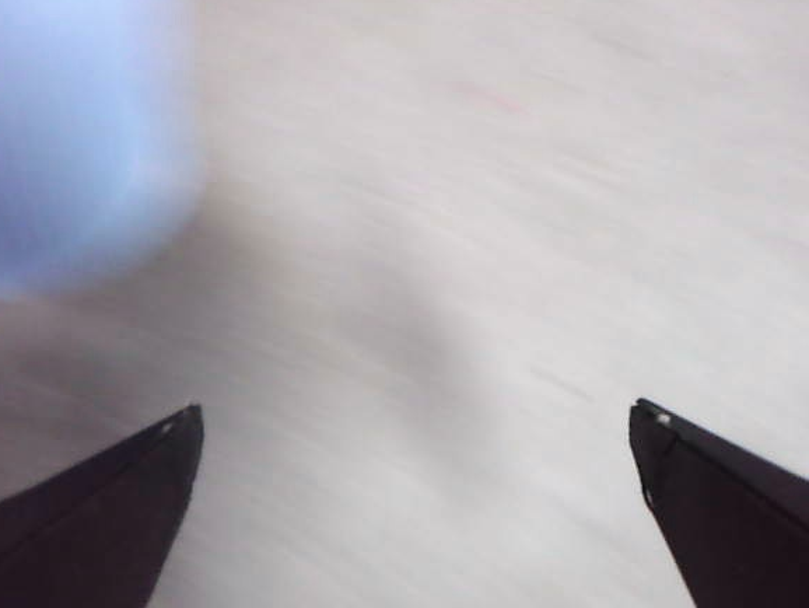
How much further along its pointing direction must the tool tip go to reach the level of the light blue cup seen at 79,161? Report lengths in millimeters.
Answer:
about 48 millimeters
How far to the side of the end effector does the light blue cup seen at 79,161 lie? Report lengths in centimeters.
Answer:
8.5 centimeters to the left
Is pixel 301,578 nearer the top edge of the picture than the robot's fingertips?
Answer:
no
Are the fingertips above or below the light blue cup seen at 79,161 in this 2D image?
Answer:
below
